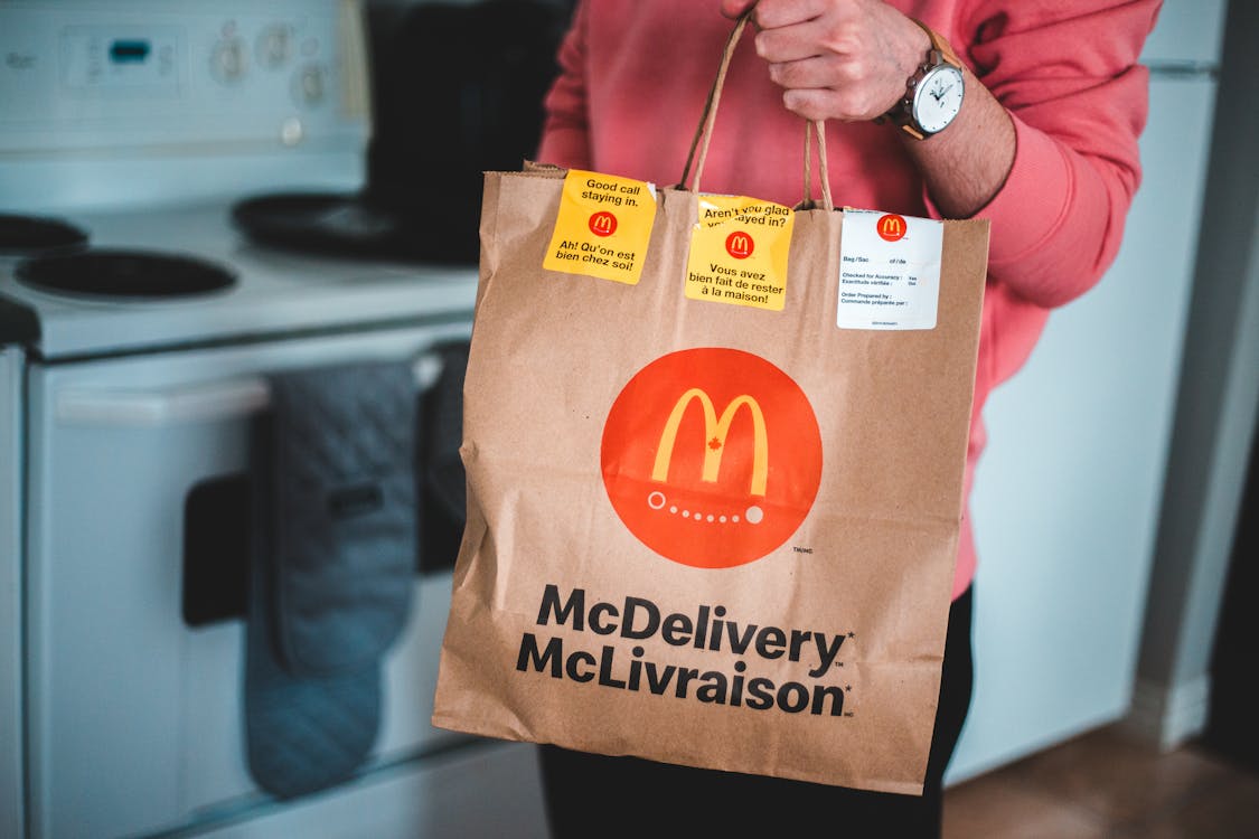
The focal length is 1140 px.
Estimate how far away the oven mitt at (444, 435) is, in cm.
120.4
